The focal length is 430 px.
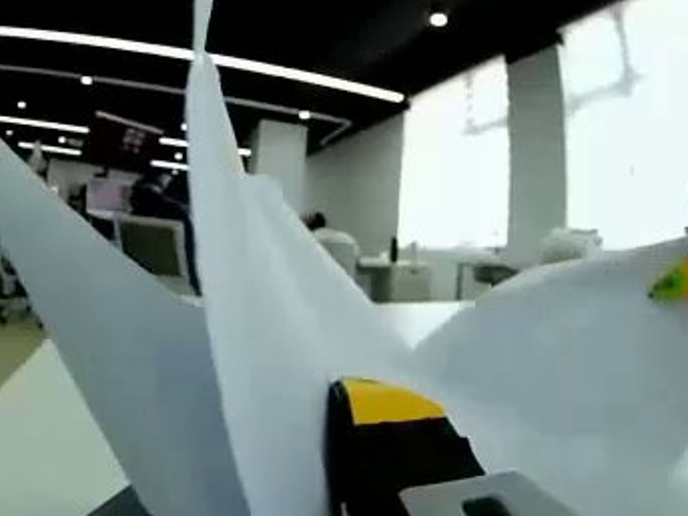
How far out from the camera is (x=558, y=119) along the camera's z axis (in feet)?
9.43

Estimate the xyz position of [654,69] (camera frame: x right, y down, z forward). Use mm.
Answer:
(2121, -1126, 2054)

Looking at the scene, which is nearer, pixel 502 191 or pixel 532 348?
pixel 532 348

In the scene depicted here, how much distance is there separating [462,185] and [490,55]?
1313 millimetres

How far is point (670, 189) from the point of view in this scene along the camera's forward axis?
205.5 cm

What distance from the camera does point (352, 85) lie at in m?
4.27

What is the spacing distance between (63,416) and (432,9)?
128.71 inches

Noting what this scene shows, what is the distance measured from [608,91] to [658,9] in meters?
0.75

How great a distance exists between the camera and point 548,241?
8.346 feet

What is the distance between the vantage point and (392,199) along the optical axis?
5.16 meters

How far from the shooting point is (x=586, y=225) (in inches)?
105.26

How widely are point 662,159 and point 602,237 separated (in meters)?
0.69

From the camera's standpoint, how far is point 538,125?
3.05m

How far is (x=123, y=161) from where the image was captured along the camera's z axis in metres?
2.60

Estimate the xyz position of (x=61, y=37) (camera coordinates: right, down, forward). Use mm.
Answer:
(-2723, -1984, 2956)

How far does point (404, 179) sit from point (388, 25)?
1996 millimetres

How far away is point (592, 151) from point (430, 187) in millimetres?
2077

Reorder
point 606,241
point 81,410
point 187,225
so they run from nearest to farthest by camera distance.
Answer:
1. point 81,410
2. point 187,225
3. point 606,241

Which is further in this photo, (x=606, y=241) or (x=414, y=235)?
(x=414, y=235)

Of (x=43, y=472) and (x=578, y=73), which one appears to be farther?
(x=578, y=73)

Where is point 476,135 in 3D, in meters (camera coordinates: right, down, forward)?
(1.299, -1.146, 3.840)

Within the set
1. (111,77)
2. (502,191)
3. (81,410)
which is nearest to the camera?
(81,410)

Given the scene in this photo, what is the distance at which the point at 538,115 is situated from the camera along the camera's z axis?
3.05m
